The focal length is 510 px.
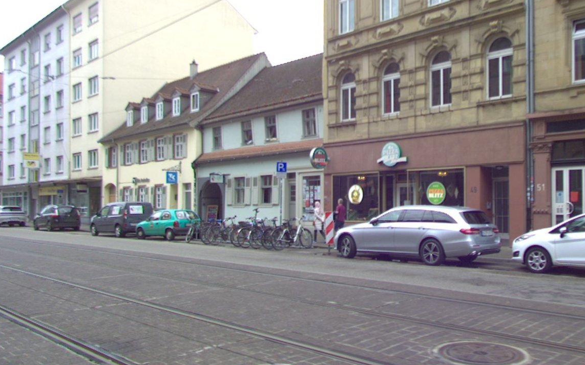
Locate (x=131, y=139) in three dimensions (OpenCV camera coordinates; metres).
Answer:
(-10.86, -2.83, 36.79)

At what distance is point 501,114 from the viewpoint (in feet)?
53.6

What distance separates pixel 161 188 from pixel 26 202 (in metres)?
28.5

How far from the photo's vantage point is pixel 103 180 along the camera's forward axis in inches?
1604

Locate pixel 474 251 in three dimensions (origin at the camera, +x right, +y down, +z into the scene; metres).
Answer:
(4.26, 1.58, 11.52)

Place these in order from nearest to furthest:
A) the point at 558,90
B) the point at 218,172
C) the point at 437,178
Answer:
the point at 558,90 → the point at 437,178 → the point at 218,172

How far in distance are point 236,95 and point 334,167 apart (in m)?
13.2

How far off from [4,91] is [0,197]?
1596 cm

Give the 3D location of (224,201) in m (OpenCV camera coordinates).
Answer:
(-3.63, 1.05, 28.56)

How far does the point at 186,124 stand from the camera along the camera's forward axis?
30895 millimetres

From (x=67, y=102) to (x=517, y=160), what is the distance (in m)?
40.6

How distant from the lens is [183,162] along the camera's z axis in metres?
31.9

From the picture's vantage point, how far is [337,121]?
22.2 metres

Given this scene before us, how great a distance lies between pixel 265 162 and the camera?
2609 cm

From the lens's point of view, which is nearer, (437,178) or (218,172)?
(437,178)

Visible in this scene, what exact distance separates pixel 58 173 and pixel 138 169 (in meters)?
15.7

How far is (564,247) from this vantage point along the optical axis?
1027 cm

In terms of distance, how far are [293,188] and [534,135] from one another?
12.6 metres

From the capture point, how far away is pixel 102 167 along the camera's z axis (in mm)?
40803

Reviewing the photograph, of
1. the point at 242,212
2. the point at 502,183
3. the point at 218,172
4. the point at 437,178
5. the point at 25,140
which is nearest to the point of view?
the point at 502,183

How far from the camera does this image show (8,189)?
5748cm

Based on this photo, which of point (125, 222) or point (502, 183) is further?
point (125, 222)
